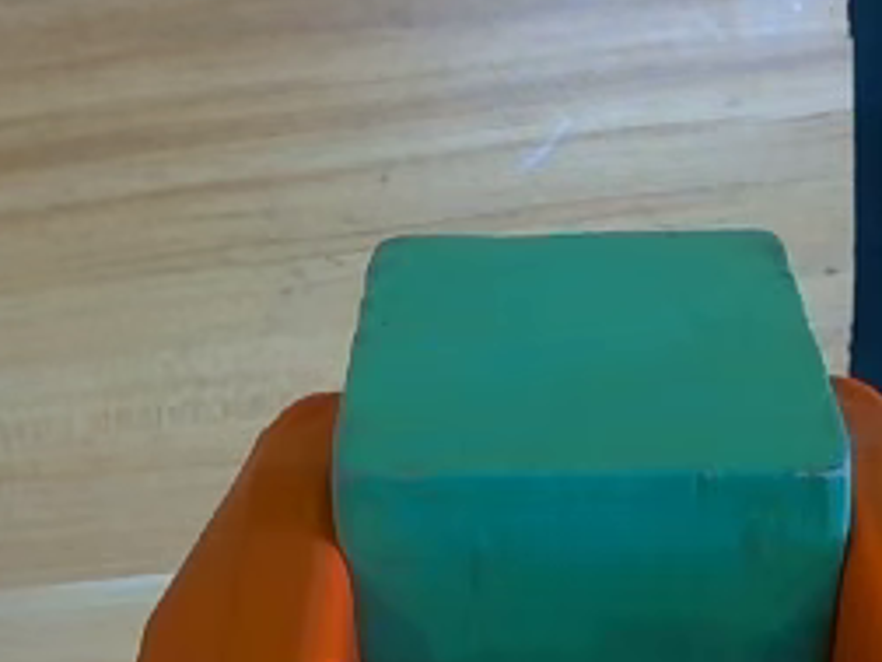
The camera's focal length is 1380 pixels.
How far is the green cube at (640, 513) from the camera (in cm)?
10.8
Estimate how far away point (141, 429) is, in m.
0.30
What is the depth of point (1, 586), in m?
0.33
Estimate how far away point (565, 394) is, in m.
0.11
